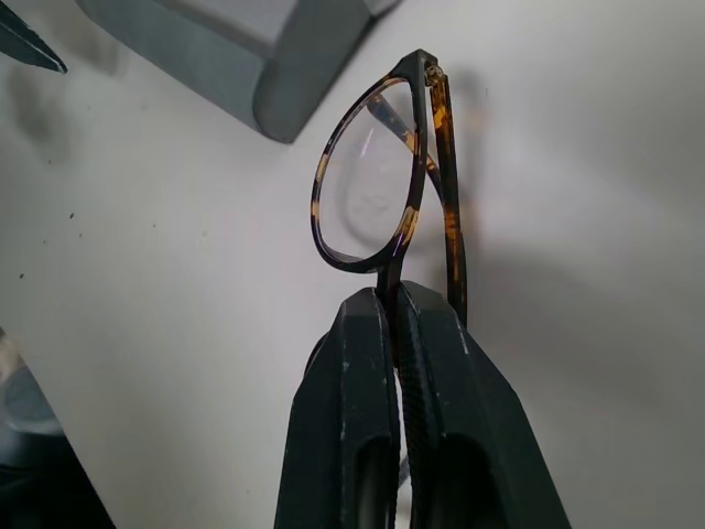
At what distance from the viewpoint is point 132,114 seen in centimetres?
21.2

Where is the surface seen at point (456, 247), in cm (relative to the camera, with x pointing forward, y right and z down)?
(11.8, 3.0, -0.4)

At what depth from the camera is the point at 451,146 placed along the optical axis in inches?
4.54

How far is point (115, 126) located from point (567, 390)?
22.6 cm

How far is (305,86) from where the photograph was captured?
15.6 cm

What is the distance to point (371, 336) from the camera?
0.244 ft

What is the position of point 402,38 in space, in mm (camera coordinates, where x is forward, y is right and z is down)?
(154, 19, -80)

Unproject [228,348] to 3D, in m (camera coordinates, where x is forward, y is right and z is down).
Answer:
(0.155, -0.042, 0.030)

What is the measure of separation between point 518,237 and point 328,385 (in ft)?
0.245

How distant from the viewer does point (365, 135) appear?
0.434 ft

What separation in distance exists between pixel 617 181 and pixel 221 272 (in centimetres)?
13.1

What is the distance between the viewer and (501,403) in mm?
64

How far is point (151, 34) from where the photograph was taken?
0.583ft

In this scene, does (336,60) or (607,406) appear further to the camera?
(336,60)

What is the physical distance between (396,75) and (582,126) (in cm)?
5.3

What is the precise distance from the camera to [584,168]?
0.117 m

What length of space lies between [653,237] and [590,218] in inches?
0.58

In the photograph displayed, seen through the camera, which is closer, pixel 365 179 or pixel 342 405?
pixel 342 405

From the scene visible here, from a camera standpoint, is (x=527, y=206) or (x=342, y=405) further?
(x=527, y=206)

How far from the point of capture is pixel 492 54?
0.446ft

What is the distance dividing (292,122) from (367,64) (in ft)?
0.113

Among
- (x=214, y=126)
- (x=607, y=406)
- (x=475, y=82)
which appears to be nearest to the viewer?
(x=607, y=406)

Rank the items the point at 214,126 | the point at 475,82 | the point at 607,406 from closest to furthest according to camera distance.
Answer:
the point at 607,406 → the point at 475,82 → the point at 214,126
